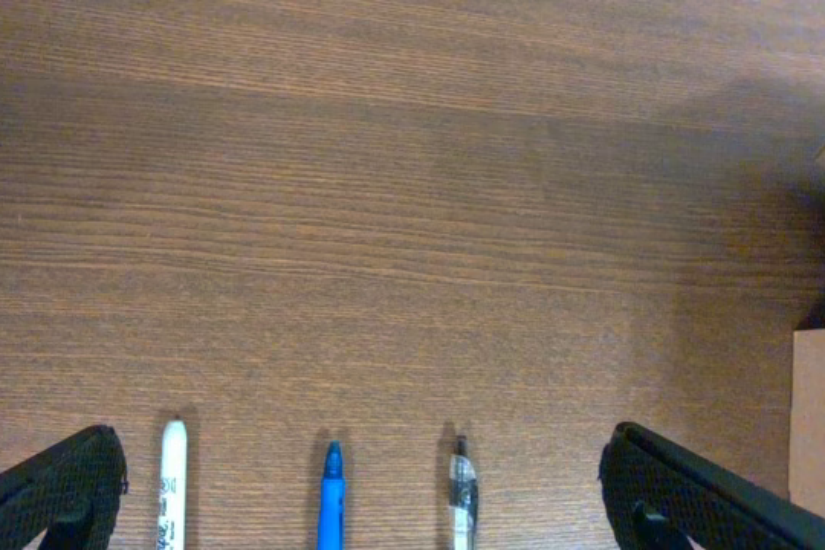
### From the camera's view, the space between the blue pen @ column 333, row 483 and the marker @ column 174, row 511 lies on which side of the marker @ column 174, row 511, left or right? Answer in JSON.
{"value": "right"}

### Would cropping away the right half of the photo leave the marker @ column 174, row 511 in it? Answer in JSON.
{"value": "yes"}

